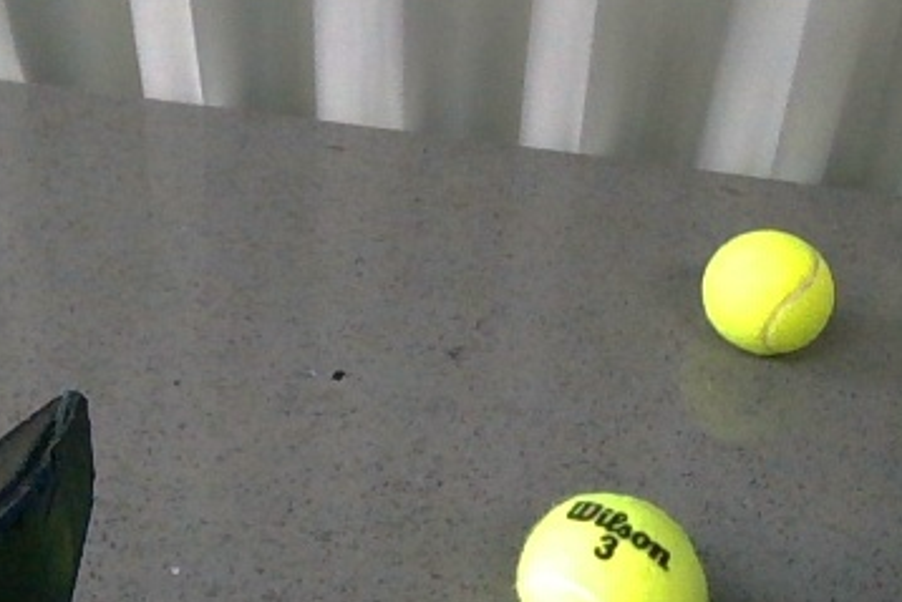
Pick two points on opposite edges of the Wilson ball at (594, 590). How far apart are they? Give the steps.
Actual span ~ 6.8 cm
Edges: (517, 590), (706, 590)
Apparent span = 706 - 517 = 189 px
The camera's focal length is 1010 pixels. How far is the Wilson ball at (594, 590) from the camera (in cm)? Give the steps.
Distance from the camera = focal length * actual span / apparent span = 1010 * 6.8 / 189 = 36.3 cm
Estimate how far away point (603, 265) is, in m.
0.618
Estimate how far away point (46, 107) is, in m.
0.784
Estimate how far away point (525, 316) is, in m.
0.571
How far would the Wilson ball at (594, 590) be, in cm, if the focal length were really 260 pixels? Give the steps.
Distance from the camera = focal length * actual span / apparent span = 260 * 6.8 / 189 = 9.4 cm
